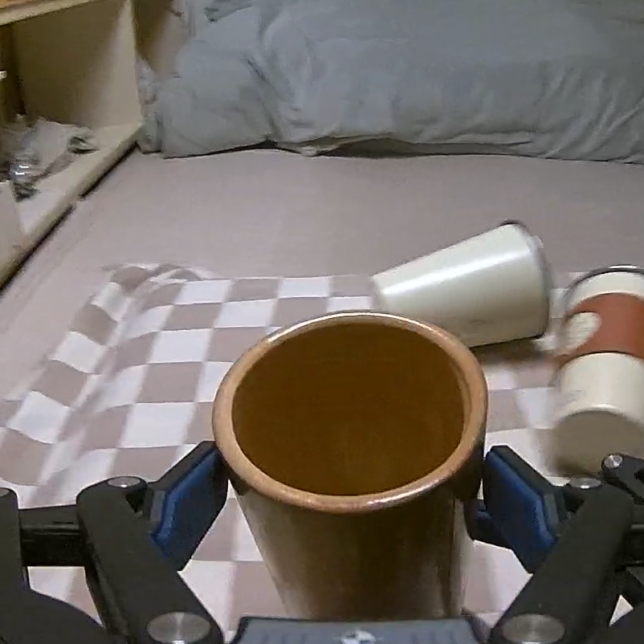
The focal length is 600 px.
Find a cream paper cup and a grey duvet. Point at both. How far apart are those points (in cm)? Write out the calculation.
Cream paper cup: pixel (484, 288), depth ~ 36.7 cm
Grey duvet: pixel (341, 45), depth ~ 94.0 cm
Offset in the image plane ~ 45.3 cm
Depth offset = 94.0 - 36.7 = 57.3 cm
Total distance = sqrt(offset in the image plane**2 + depth offset**2) = sqrt(45.3**2 + 57.3**2) = 73.0 cm
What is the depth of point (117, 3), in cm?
89.7
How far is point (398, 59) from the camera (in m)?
0.941
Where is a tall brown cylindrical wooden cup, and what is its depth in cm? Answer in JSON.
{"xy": [350, 422], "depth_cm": 16.0}
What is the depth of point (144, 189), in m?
0.827
